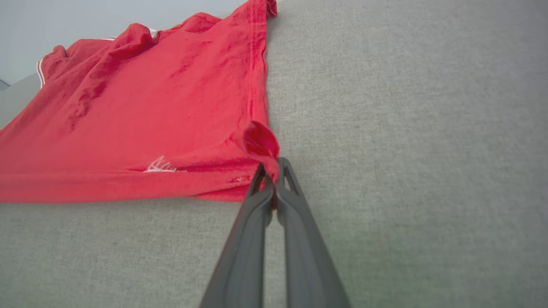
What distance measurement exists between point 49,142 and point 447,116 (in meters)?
0.353

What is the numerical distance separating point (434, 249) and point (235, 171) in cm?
12.2

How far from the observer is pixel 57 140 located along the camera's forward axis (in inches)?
7.84

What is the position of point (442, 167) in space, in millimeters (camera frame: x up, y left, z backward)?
(-10, -105, -126)

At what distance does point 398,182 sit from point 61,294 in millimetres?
253

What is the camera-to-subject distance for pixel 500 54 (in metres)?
0.159

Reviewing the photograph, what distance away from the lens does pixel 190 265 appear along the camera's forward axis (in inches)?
5.18

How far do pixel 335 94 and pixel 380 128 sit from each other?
4.5 centimetres

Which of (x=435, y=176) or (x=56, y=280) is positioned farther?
(x=56, y=280)

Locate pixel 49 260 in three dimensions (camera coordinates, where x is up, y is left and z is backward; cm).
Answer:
(-8.9, 18.2, -15.8)

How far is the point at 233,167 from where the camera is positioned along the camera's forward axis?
0.138m

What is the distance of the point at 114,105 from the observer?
0.209 meters

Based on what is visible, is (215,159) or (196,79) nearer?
(215,159)

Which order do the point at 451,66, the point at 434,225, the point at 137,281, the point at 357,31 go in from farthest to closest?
the point at 357,31 → the point at 451,66 → the point at 137,281 → the point at 434,225

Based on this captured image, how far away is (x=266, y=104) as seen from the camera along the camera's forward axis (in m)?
0.174

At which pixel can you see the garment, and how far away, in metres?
(129, 111), 0.198 metres

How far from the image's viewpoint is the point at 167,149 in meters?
0.165

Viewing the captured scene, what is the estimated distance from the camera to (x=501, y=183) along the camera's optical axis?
0.379 feet
